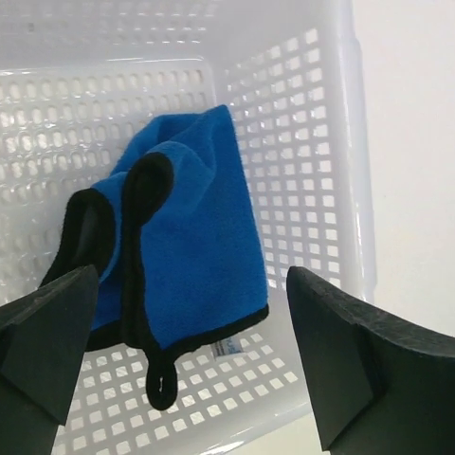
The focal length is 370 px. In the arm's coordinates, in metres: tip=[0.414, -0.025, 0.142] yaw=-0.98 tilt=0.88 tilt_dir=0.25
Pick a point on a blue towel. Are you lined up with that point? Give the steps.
Blue towel: pixel (181, 269)
Going straight down, the gripper lands at: (143, 248)
Error right in the picture ≈ 0.025 m
Error up in the picture ≈ -0.014 m
Picture right, in the arm's axes = (cos(yaw), sin(yaw)) = (cos(-0.98), sin(-0.98)) = (0.557, -0.830)
Picture up, in the arm's axes = (-sin(yaw), cos(yaw)) = (0.830, 0.557)
Move = error right · picture right + error up · picture up = 0.025 · (0.557, -0.830) + (-0.014) · (0.830, 0.557) = (0.002, -0.029) m
Target = tip + move = (0.414, -0.025) + (0.002, -0.029) = (0.416, -0.054) m
Length of the move = √(0.002² + (-0.029)²) = 0.029 m
Lined up (within 0.02 m)? 0.029 ≥ 0.02, so no
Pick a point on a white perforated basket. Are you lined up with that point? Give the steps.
White perforated basket: pixel (27, 94)
Going straight down, the gripper lands at: (143, 248)
Error right in the picture ≈ -0.064 m
Error up in the picture ≈ 0.098 m
Picture right, in the arm's axes = (cos(yaw), sin(yaw)) = (cos(-0.98), sin(-0.98)) = (0.557, -0.830)
Picture up, in the arm's axes = (-sin(yaw), cos(yaw)) = (0.830, 0.557)
Move = error right · picture right + error up · picture up = -0.064 · (0.557, -0.830) + 0.098 · (0.830, 0.557) = (0.046, 0.108) m
Target = tip + move = (0.414, -0.025) + (0.046, 0.108) = (0.460, 0.083) m
Length of the move = √(0.046² + 0.108²) = 0.117 m
Lined up (within 0.02 m)? 0.117 ≥ 0.02, so no
